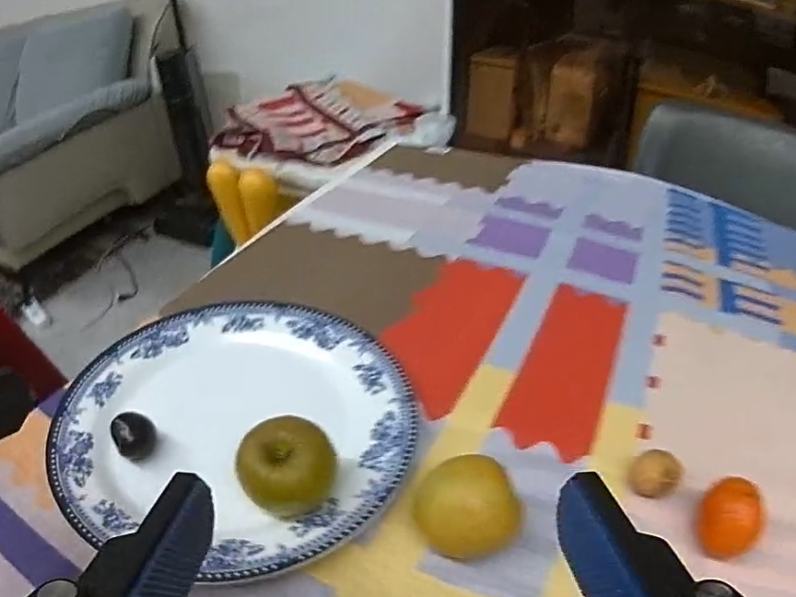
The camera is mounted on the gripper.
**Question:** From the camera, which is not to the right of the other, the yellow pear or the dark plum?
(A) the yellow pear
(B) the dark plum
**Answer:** B

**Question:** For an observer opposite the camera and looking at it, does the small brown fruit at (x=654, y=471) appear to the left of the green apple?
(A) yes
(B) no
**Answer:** A

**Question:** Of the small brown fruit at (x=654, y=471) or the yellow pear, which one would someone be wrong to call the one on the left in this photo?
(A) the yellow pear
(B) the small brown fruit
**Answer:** B

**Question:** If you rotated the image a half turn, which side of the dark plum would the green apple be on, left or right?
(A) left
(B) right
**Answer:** A

